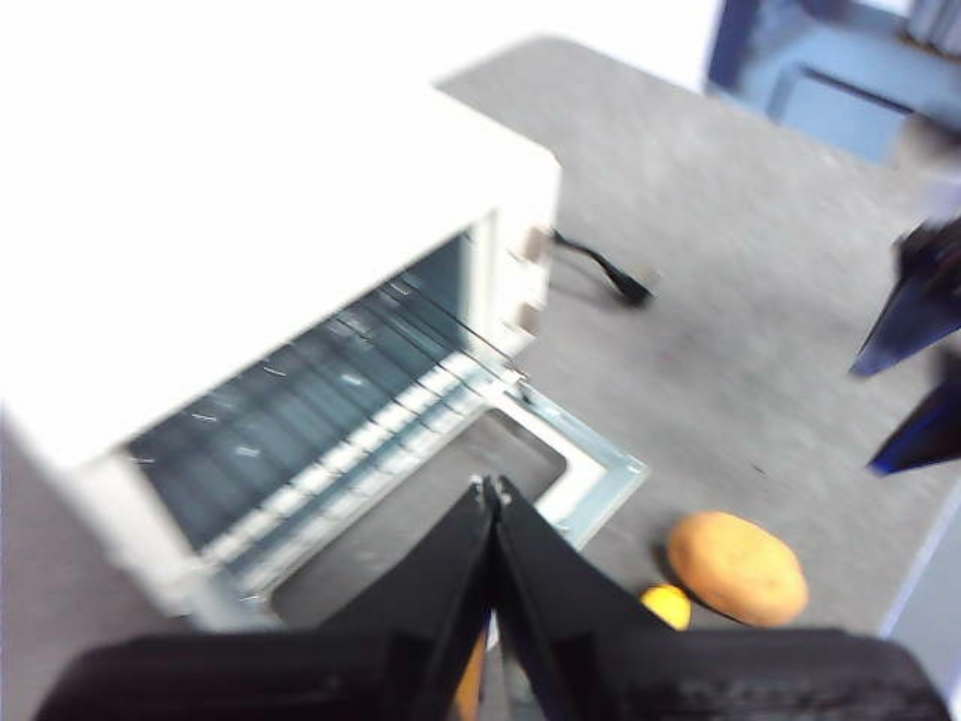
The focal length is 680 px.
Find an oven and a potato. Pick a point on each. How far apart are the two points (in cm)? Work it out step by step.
Oven: at (301, 224), depth ≈ 43.0 cm
Potato: at (736, 565), depth ≈ 45.3 cm
Difference in the image plane ≈ 35.8 cm
Depth difference = 45.3 − 43.0 = 2.3 cm
Total distance = √(difference in the image plane² + depth difference²) = √(35.8² + 2.3²) = 35.9 cm
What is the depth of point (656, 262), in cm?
74.5
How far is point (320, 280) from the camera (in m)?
0.396
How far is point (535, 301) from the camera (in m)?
0.574
